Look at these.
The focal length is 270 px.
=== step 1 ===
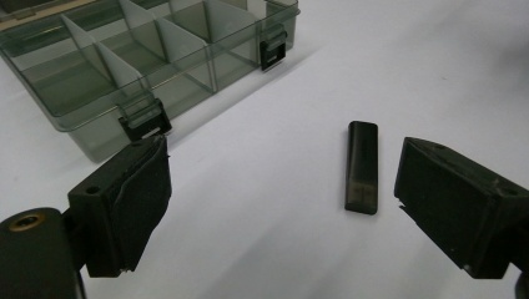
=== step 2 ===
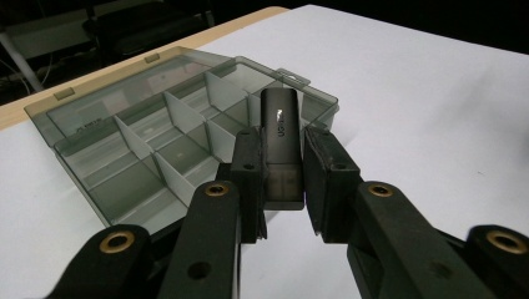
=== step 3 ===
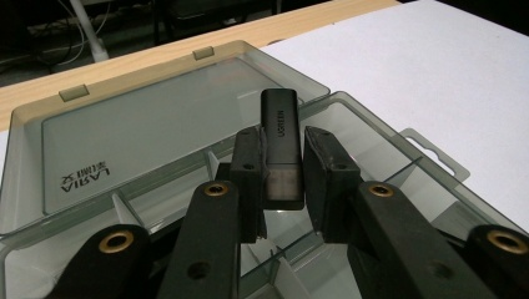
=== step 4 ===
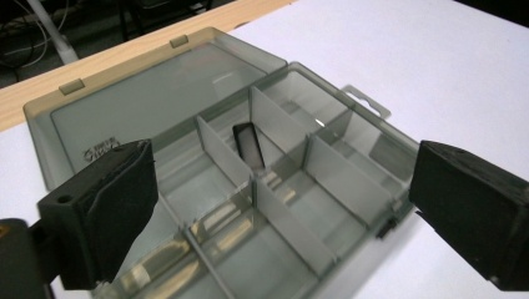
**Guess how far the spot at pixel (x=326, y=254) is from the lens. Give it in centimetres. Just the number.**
13.6

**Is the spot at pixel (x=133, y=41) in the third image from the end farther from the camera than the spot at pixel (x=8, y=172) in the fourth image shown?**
yes

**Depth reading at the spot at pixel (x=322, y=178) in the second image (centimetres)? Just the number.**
8.0

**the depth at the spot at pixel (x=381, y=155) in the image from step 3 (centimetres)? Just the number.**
16.3

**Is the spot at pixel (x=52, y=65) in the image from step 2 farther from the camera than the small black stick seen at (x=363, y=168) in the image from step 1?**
yes

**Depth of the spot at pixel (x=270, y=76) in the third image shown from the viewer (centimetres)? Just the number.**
23.5

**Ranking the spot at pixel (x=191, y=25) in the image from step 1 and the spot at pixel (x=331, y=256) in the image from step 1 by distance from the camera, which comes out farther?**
spot at pixel (x=191, y=25) in the image from step 1

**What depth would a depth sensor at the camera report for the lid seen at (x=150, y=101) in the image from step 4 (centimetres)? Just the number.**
24.8

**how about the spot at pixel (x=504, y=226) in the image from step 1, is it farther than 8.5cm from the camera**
no

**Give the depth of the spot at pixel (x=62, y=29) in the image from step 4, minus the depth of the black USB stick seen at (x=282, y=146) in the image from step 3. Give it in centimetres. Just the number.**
136.5

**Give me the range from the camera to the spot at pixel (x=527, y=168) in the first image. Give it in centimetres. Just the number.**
16.0

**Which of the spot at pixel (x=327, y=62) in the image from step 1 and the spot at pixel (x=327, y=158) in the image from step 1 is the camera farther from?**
spot at pixel (x=327, y=62) in the image from step 1

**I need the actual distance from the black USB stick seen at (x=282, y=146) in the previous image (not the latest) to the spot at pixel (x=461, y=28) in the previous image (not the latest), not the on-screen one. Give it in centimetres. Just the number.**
36.4

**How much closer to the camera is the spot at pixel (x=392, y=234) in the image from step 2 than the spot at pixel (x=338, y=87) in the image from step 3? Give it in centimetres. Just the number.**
18.9

